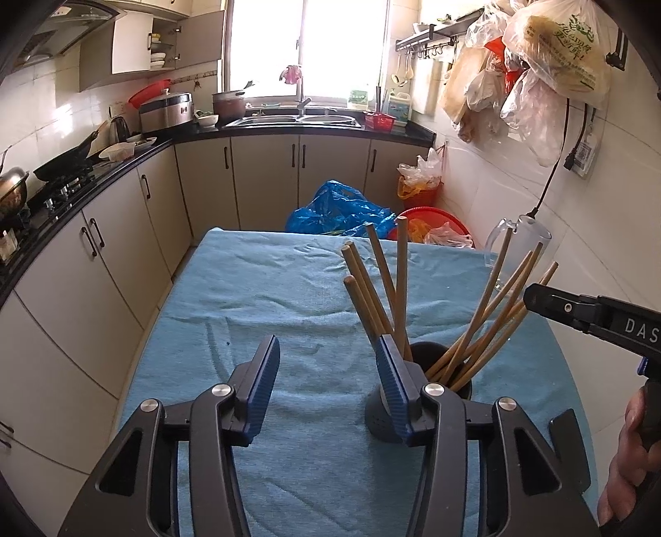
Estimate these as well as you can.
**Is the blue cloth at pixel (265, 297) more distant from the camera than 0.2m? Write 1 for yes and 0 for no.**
1

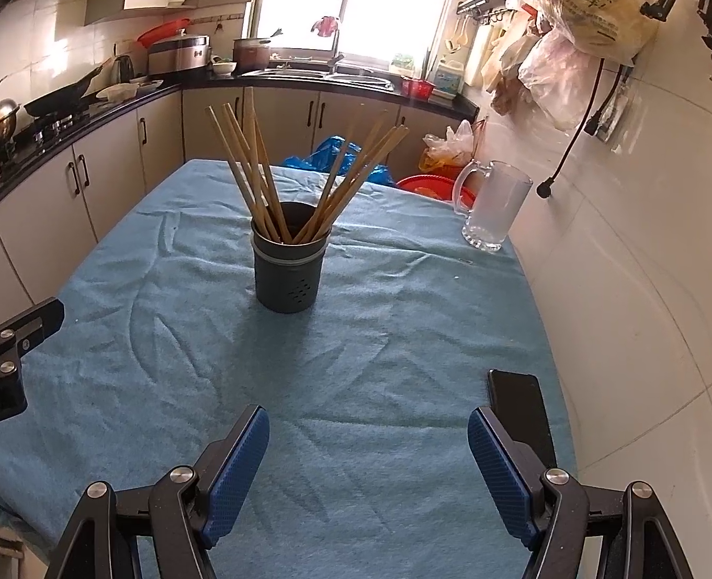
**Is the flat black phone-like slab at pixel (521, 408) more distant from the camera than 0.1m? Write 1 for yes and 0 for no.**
1

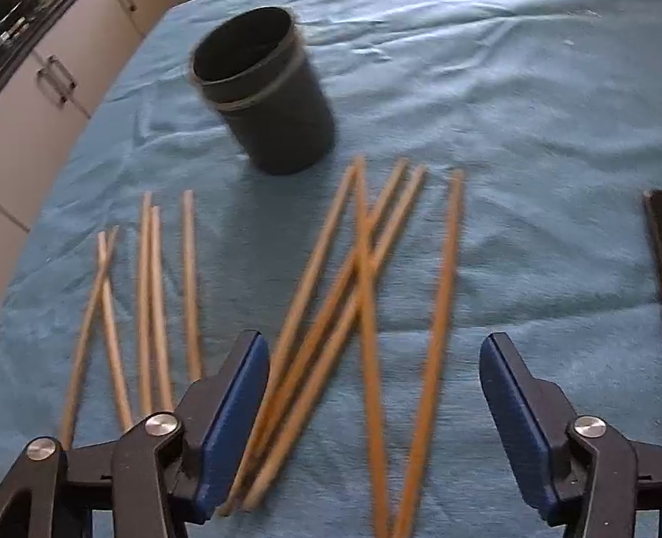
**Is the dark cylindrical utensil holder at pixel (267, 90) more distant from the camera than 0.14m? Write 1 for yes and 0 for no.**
1

